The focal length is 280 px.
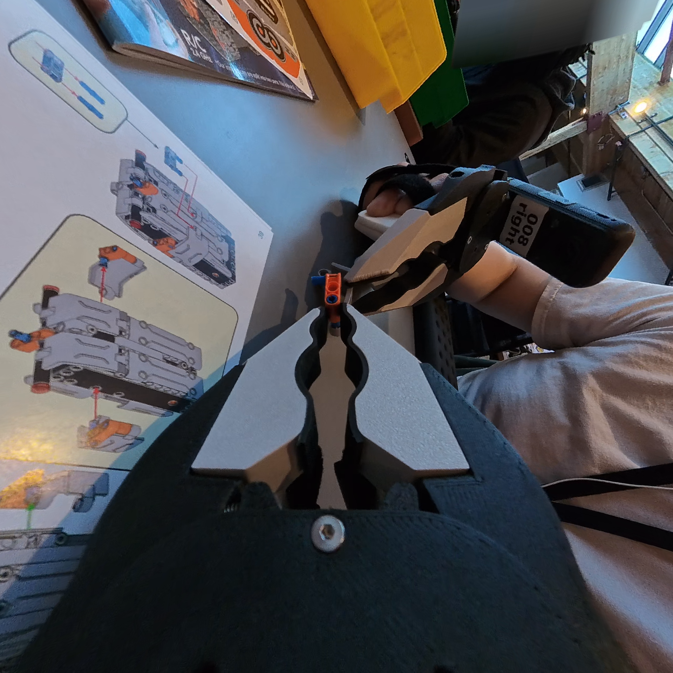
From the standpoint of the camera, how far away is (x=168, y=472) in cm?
6.4

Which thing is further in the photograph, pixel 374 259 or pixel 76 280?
pixel 374 259

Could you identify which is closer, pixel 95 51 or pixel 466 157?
pixel 95 51

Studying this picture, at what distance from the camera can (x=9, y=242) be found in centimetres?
6.9

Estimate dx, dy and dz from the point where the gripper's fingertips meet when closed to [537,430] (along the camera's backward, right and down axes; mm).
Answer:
(-173, 233, 123)

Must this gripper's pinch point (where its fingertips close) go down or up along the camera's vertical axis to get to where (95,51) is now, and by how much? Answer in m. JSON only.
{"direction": "up", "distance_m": 0.085}

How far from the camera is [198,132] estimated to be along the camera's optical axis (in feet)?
0.418

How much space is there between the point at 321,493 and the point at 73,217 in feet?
0.480

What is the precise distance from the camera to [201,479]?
6.3 centimetres

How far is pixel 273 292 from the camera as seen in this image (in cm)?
14.5

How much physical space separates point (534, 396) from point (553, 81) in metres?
0.843

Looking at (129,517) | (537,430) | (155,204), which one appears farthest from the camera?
(537,430)

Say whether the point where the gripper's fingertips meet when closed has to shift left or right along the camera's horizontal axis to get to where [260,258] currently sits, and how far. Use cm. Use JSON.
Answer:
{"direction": "left", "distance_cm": 3.8}

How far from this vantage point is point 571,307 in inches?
14.69

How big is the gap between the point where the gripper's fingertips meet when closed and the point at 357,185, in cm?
19.2

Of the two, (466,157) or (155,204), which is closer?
(155,204)

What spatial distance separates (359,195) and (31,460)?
290mm

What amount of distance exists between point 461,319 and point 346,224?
6.406 ft

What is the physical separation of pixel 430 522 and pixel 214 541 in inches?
1.52

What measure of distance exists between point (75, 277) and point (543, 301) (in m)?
0.474

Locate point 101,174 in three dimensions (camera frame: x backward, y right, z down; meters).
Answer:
(-0.090, -0.075, -0.052)

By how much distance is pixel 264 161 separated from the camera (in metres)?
0.165

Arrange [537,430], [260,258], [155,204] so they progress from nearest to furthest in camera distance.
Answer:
[155,204] → [260,258] → [537,430]

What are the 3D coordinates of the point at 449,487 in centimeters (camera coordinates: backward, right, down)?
(-6.1, 2.4, 3.2)

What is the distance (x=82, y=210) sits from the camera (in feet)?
0.273

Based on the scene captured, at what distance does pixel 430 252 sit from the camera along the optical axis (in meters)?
0.219

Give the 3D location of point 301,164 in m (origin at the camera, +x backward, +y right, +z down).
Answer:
(-0.199, -0.025, -0.121)
